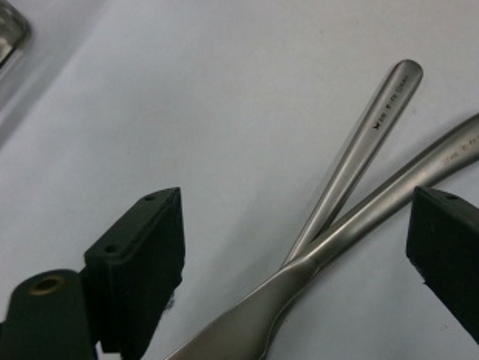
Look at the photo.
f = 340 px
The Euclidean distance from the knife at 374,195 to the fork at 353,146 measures 2 centimetres.
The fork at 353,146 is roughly 1 centimetre across.
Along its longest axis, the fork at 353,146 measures 11 centimetres.
